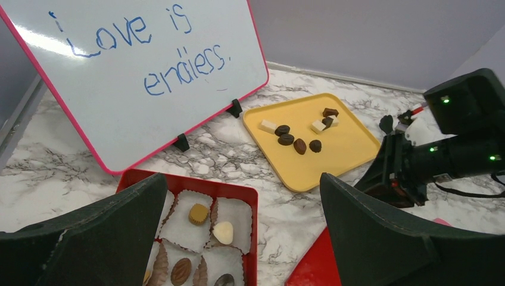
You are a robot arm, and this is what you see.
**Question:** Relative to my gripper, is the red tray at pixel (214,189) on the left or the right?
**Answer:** left

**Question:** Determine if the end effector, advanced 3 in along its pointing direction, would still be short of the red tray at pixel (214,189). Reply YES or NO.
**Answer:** YES

